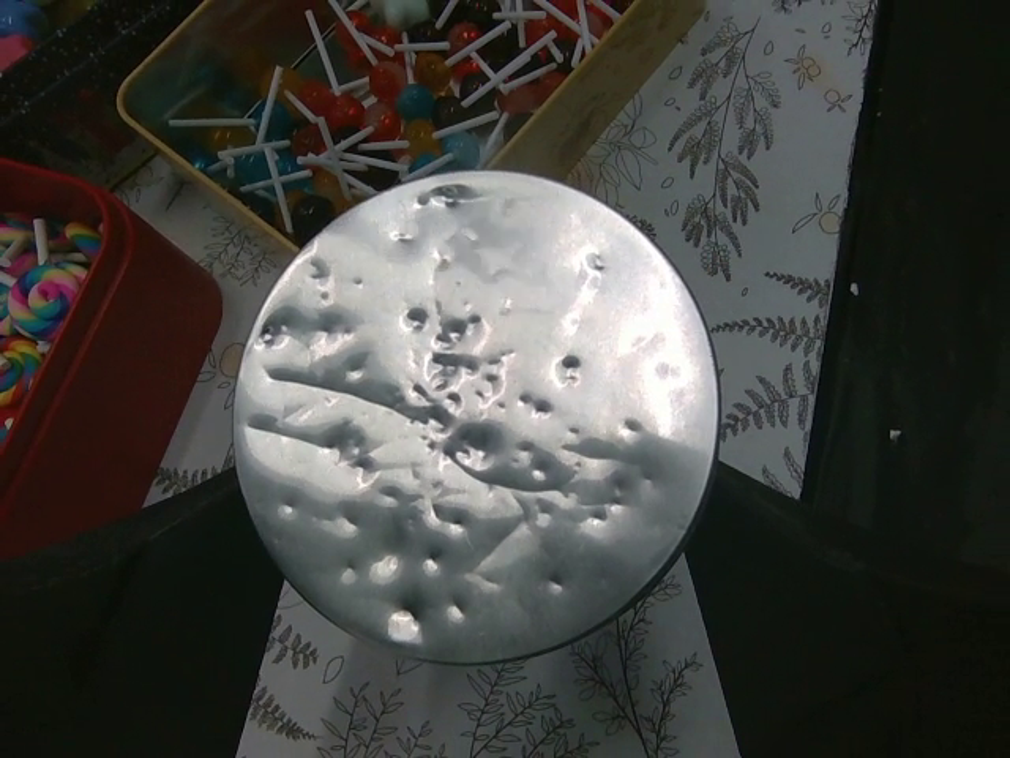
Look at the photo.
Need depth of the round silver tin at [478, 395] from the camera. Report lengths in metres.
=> 0.100 m
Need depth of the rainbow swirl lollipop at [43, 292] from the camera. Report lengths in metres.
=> 0.202 m
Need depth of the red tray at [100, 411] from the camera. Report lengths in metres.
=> 0.181 m
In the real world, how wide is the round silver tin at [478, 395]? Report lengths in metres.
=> 0.080 m
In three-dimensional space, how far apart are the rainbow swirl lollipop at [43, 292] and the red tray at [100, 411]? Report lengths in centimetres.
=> 5.4 cm
